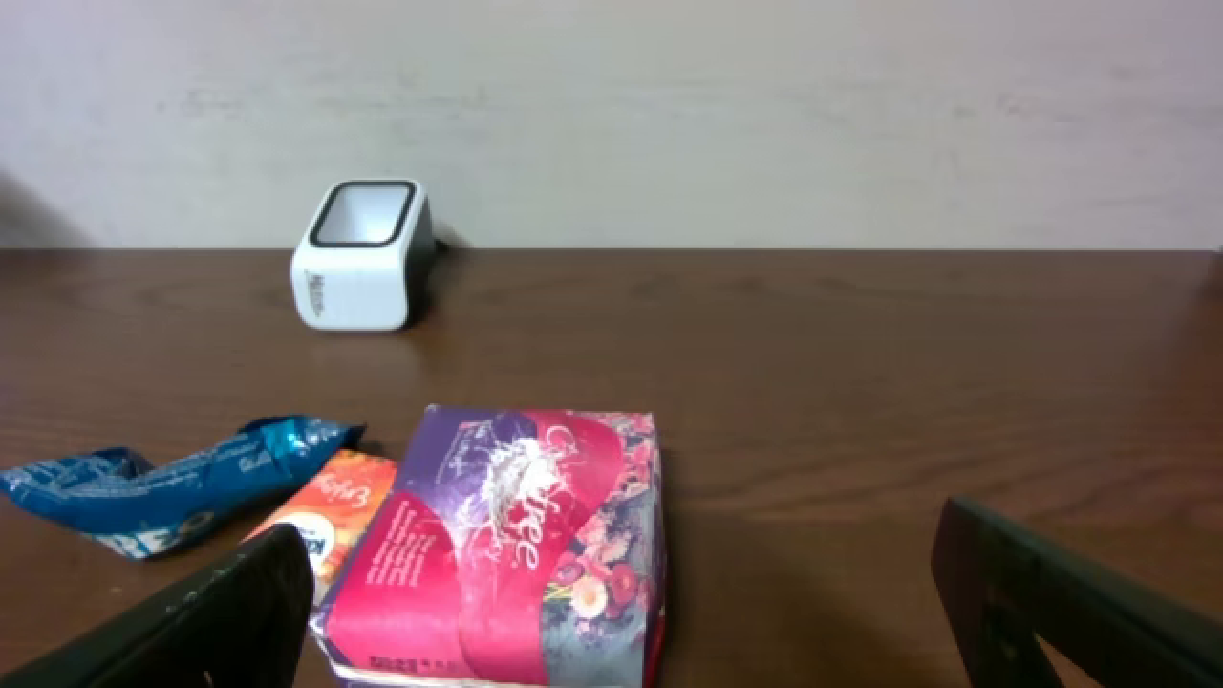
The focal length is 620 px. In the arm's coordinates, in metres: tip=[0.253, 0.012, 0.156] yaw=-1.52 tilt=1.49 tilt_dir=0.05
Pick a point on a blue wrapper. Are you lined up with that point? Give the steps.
Blue wrapper: pixel (142, 507)
Spot straight below the gripper: below the image
Error right in the image: about -0.209 m
Error up in the image: about 0.135 m
Image right, in the arm's axes = (cos(yaw), sin(yaw)) = (cos(-1.52), sin(-1.52)) = (0.051, -0.999)
Image up, in the arm's axes = (-sin(yaw), cos(yaw)) = (0.999, 0.051)
Move = error right * image right + error up * image up = -0.209 * (0.051, -0.999) + 0.135 * (0.999, 0.051) = (0.124, 0.216) m
New position = tip + move = (0.253, 0.012) + (0.124, 0.216) = (0.377, 0.228) m
Distance to move = sqrt(0.124^2 + 0.216^2) = 0.249 m
Lined up (within 0.02 m)? 0.249 >= 0.02, so no
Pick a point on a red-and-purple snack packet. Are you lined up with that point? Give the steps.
Red-and-purple snack packet: pixel (499, 585)
Spot straight below the gripper: below the image
Error right in the image: about -0.040 m
Error up in the image: about 0.083 m
Image right, in the arm's axes = (cos(yaw), sin(yaw)) = (cos(-1.52), sin(-1.52)) = (0.051, -0.999)
Image up, in the arm's axes = (-sin(yaw), cos(yaw)) = (0.999, 0.051)
Move = error right * image right + error up * image up = -0.040 * (0.051, -0.999) + 0.083 * (0.999, 0.051) = (0.081, 0.044) m
New position = tip + move = (0.253, 0.012) + (0.081, 0.044) = (0.334, 0.056) m
Distance to move = sqrt(0.081^2 + 0.044^2) = 0.092 m
Lined up (within 0.02 m)? 0.092 >= 0.02, so no
